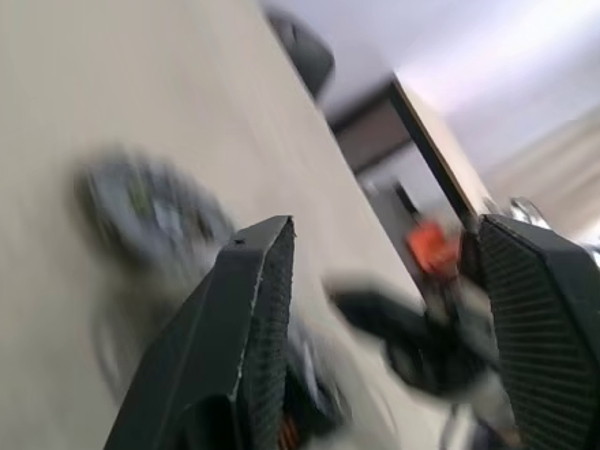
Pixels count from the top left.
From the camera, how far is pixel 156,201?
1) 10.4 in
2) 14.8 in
1
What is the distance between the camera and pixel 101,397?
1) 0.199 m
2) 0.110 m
1
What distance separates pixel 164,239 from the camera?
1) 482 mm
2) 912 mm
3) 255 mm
3
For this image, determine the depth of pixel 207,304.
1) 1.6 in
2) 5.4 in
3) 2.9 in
3
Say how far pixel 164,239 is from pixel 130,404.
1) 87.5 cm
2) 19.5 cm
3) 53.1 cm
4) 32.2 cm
2
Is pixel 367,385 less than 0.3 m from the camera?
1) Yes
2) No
2
